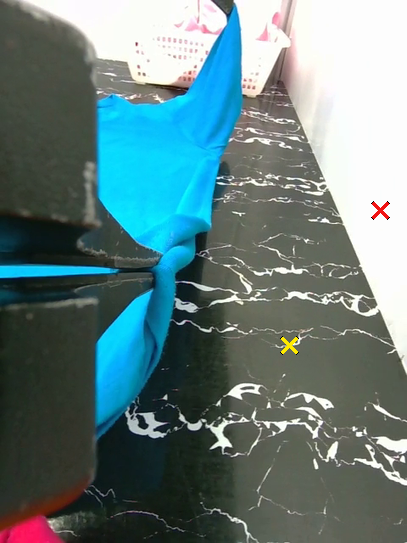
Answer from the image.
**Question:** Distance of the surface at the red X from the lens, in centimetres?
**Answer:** 33.2 centimetres

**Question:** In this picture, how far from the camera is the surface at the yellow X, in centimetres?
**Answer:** 27.7 centimetres

